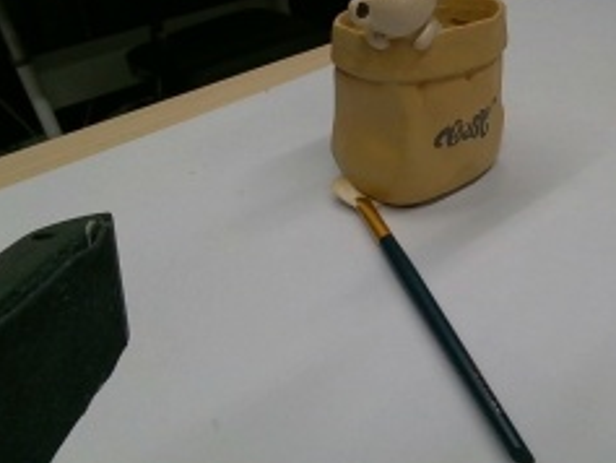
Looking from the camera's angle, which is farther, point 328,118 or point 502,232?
point 328,118

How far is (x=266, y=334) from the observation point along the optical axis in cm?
20.7

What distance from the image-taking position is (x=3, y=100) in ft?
5.529

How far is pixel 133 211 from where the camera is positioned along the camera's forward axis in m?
0.294

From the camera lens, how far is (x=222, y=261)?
0.814 feet

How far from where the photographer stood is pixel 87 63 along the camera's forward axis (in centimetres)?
155.9

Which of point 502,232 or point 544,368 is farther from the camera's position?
point 502,232

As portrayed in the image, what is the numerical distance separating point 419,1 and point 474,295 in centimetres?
11.0

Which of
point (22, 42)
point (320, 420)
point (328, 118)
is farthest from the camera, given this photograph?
point (22, 42)

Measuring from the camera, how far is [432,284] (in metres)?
0.215

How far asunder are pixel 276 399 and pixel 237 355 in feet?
0.084

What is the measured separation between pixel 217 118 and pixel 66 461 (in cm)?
24.6

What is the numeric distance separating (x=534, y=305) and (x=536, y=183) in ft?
0.277

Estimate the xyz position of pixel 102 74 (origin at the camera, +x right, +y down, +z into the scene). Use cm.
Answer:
(-55.5, -42.9, 159.1)

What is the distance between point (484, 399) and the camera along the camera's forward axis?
6.42 inches

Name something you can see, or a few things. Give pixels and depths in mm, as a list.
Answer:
- dark-handled paintbrush (443, 331): 187 mm
- tan sack-shaped pot (419, 102): 229 mm

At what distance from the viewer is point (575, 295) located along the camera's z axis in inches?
7.77

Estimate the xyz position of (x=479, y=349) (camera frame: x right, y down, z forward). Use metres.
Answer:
(0.058, 0.040, 0.185)
